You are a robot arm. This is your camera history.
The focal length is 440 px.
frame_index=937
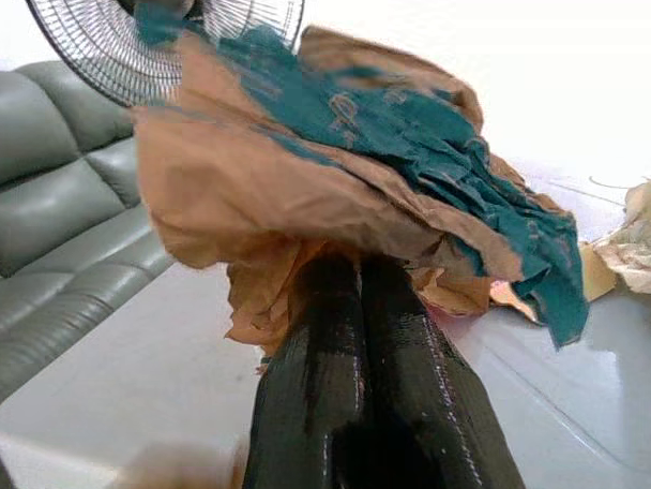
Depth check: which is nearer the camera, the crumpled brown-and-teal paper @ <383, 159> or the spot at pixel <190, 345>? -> The crumpled brown-and-teal paper @ <383, 159>
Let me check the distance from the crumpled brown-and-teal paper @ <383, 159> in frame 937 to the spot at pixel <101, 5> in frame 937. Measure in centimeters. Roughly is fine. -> 70 cm
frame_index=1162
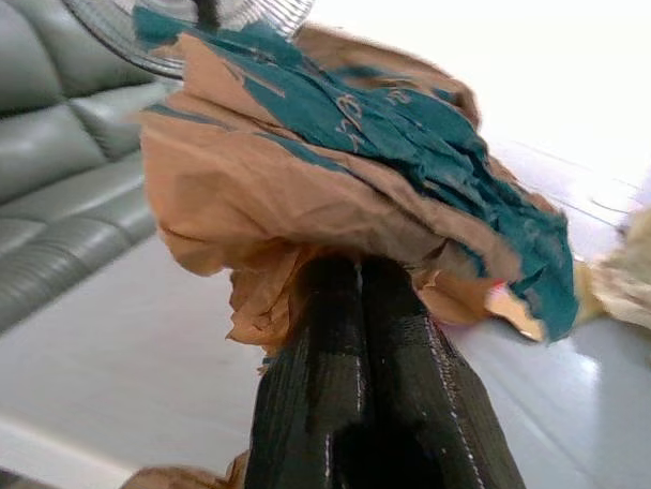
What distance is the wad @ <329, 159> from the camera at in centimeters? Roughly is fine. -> 8 cm
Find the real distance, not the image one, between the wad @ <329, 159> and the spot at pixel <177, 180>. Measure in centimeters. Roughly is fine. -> 3 cm
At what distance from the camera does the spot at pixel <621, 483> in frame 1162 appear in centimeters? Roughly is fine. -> 18 cm
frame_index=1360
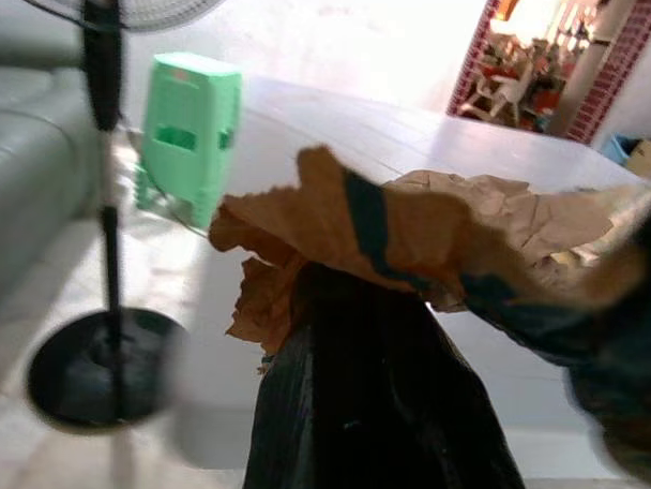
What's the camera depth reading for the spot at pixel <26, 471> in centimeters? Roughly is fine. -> 81 cm
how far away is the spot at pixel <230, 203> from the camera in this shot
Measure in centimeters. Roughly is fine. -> 8 cm
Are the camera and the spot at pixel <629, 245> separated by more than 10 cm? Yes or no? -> No
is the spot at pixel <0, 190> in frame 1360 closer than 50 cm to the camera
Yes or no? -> No
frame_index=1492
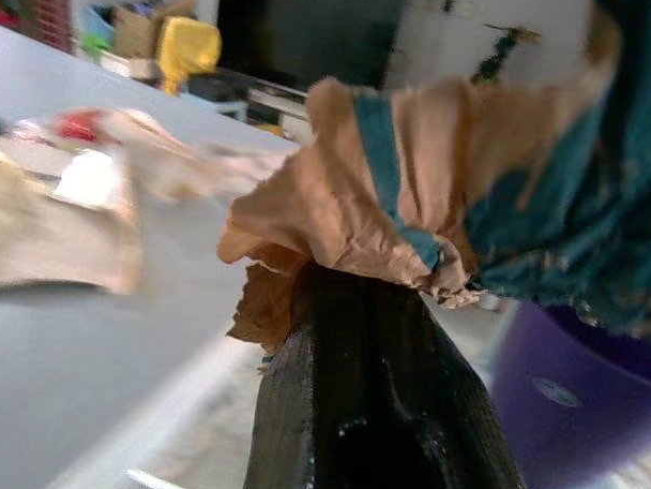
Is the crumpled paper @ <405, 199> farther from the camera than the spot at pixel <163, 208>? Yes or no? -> No
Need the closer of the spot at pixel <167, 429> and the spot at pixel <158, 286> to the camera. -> The spot at pixel <167, 429>
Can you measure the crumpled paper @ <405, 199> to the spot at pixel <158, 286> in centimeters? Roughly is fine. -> 23 cm
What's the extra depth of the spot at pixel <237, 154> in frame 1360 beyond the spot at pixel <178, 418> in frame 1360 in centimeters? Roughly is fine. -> 27 cm
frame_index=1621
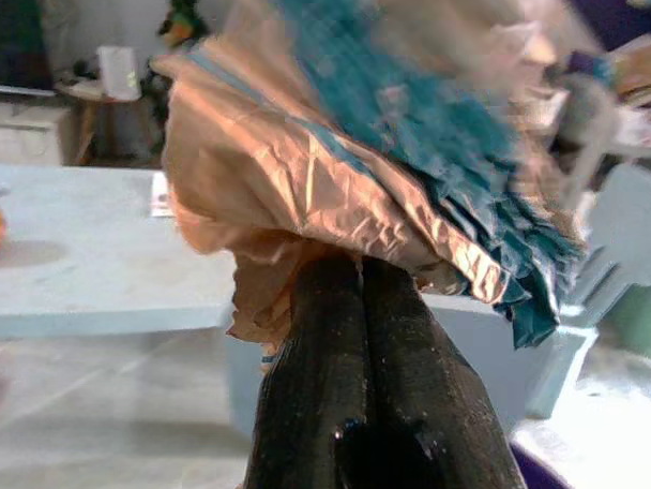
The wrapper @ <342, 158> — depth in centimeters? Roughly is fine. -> 8 cm
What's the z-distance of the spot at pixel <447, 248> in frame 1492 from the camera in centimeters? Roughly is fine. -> 7 cm
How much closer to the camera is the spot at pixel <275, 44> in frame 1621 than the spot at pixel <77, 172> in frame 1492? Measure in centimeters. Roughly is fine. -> 24 cm
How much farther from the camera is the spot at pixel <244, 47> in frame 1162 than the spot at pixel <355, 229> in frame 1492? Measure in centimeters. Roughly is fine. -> 2 cm
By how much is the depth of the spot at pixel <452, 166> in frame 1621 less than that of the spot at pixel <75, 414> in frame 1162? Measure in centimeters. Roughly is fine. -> 10 cm
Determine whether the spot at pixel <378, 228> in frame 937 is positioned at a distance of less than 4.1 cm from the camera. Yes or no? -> No
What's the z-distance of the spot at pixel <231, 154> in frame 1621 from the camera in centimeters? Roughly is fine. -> 8 cm
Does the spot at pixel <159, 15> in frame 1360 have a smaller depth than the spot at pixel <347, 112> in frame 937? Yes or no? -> No
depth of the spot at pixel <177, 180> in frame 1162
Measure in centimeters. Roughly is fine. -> 8 cm
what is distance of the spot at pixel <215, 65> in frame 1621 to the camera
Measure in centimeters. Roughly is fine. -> 9 cm
